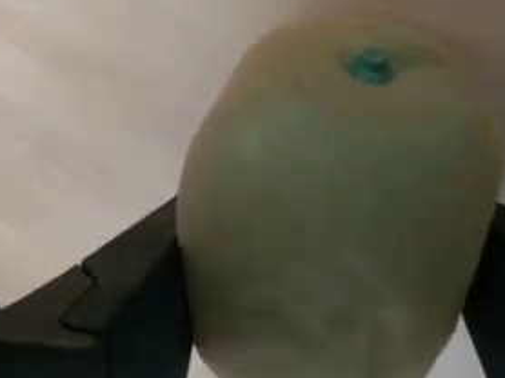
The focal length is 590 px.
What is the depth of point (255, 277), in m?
0.08
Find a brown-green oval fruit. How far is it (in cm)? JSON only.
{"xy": [340, 180], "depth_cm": 7.1}
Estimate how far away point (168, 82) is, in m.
0.13
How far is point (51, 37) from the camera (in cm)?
13.3
